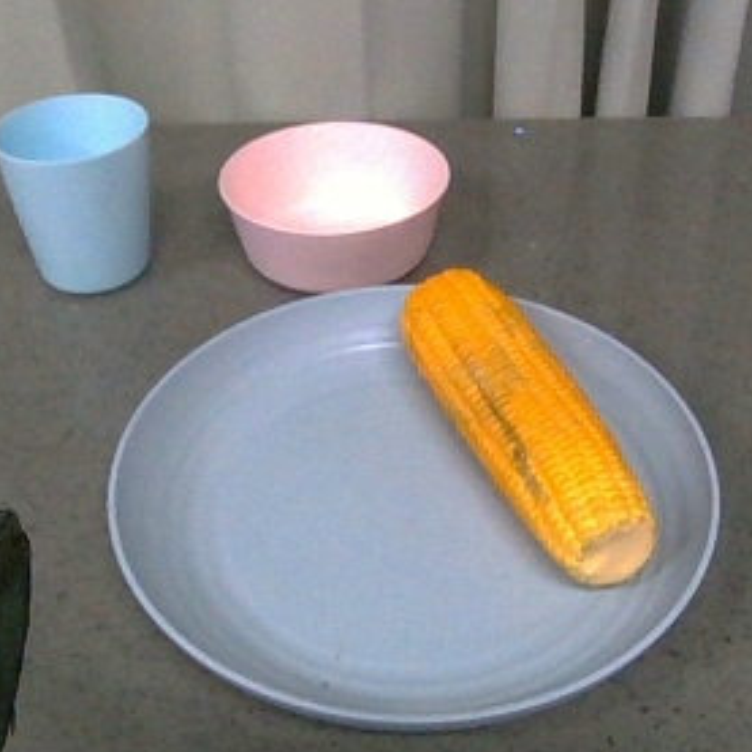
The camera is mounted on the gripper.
If this photo were printed on thin paper and viewed through the back against a light, would the cup appear to the left or right of the corn?
[1] right
[2] left
[1]
Counting sideways only, which of the corn or the cup sits farther from the right side of the frame?
[1] the cup
[2] the corn
[1]
